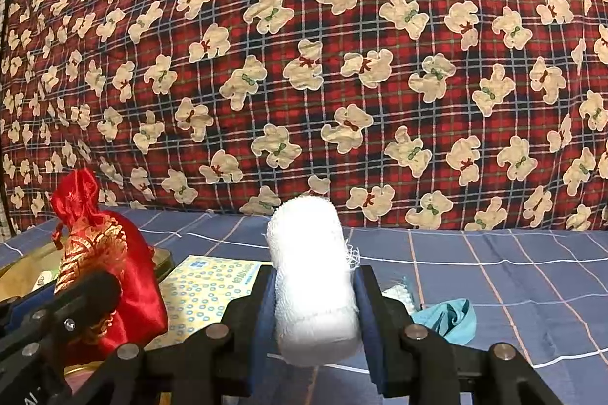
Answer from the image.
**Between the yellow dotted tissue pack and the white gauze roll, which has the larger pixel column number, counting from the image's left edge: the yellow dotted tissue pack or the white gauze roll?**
the white gauze roll

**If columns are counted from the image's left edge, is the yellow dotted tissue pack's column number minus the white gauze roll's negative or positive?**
negative

